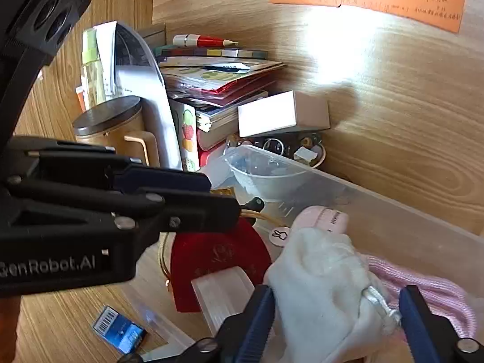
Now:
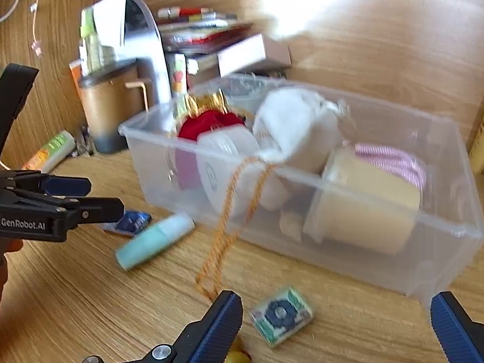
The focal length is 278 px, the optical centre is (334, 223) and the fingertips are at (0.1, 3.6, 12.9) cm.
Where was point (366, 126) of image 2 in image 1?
[414, 246]
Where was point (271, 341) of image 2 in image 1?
out of view
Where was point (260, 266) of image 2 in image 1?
out of view
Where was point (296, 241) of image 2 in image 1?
out of view
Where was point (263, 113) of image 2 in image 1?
[278, 293]
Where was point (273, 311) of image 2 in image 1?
out of view
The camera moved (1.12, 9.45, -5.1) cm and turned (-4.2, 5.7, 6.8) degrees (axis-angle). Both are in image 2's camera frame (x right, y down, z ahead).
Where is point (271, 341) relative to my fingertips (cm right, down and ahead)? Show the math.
In image 1: out of view, so can't triangulate
Estimated depth ≈ 14.5 cm
Right of the camera ≈ -3.6 cm
Down from the camera ≈ 6.7 cm
Offset = (right, down, depth) − fingertips = (-3.6, 6.7, 14.5) − (0.1, 3.6, 12.9) = (-3.7, 3.1, 1.6) cm
Between the fingers? no
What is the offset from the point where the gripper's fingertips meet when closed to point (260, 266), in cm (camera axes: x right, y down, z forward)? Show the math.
In image 1: out of view, so can't triangulate
Estimated depth ≈ 19.3 cm
Right of the camera ≈ -5.4 cm
Down from the camera ≈ 3.1 cm
Offset = (right, down, depth) − fingertips = (-5.4, 3.1, 19.3) − (0.1, 3.6, 12.9) = (-5.5, -0.5, 6.4) cm
Between the fingers? no
